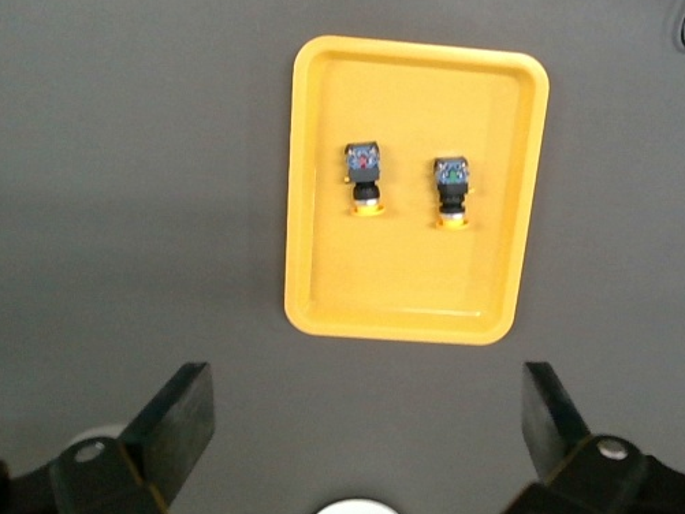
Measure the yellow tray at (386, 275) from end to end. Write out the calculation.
Actual size ≈ 33.4 cm
Edge pixels: (402, 339), (423, 46)
Size in pixels = √((423 - 402)² + (339 - 46)²) = 294 px
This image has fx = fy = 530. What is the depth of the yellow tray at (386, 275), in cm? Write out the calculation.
Distance from the camera = focal length · actual size / size in pixels = 530 · 33.4 / 294 = 60.2 cm
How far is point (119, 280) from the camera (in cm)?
62.3
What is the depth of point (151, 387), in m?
0.660
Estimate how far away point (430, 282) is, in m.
0.632
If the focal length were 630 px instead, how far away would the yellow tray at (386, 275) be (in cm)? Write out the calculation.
Distance from the camera = focal length · actual size / size in pixels = 630 · 33.4 / 294 = 71.6 cm
